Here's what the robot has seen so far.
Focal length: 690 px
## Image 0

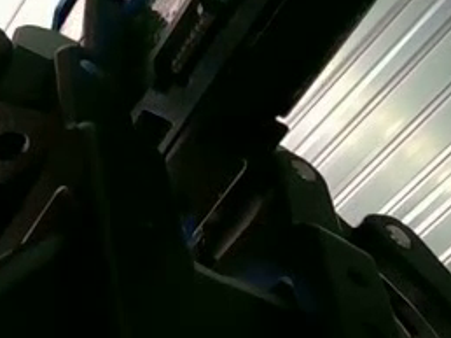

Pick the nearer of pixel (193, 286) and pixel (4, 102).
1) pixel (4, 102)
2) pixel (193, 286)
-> 2
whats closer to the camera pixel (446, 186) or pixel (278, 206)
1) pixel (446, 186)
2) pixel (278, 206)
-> 2
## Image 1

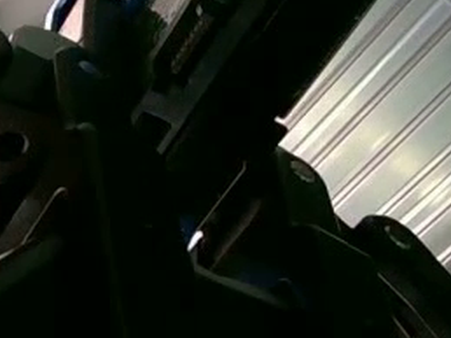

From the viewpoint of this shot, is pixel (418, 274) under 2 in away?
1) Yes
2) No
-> 2
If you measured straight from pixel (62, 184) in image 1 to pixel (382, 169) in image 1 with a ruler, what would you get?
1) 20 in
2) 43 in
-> 1
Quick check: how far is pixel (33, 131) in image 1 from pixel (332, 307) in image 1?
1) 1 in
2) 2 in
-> 2
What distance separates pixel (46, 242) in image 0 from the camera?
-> 3 in
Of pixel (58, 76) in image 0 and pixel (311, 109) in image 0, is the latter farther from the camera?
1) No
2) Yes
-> 2
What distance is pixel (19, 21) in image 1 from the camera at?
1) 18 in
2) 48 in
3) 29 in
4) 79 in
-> 1
